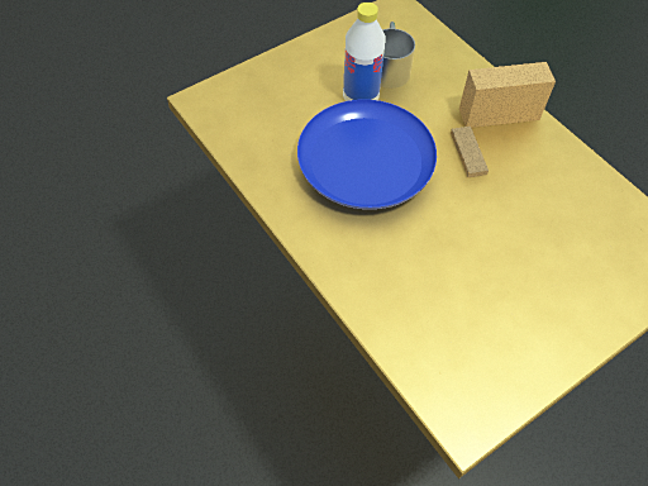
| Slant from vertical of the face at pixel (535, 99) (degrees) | 0 |
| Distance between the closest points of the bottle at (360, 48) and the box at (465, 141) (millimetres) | 136 |
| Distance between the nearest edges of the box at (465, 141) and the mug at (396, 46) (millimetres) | 129 |
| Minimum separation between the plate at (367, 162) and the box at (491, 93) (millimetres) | 73 |
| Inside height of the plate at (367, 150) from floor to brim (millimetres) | 22 |
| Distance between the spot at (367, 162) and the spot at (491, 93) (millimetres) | 218 |
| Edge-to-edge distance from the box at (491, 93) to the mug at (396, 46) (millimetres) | 102 |
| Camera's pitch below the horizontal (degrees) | 58 |
